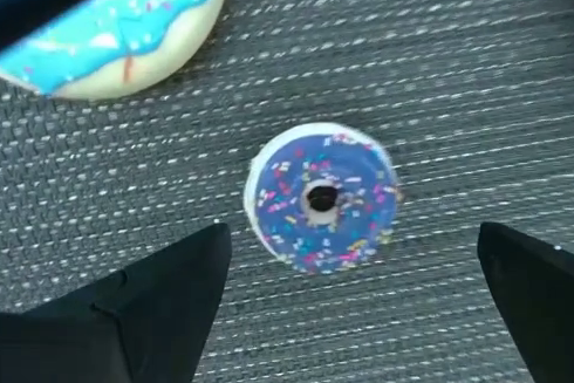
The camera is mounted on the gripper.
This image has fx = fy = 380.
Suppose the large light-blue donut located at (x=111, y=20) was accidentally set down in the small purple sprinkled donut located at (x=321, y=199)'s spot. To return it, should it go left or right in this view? left
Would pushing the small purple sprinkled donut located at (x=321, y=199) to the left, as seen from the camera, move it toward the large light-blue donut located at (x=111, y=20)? yes
